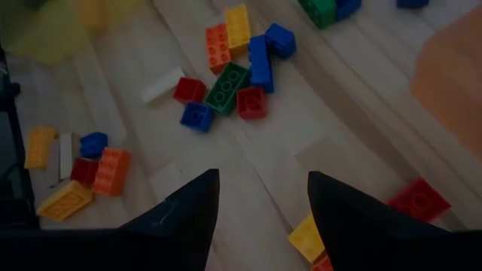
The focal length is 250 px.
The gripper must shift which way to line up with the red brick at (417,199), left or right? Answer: right
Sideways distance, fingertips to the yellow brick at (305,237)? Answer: right 5.1 cm
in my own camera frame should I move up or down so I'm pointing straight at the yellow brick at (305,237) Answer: down
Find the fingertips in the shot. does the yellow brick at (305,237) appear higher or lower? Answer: lower
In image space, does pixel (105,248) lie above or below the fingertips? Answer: below
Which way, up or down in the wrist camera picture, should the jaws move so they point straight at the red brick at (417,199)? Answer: down
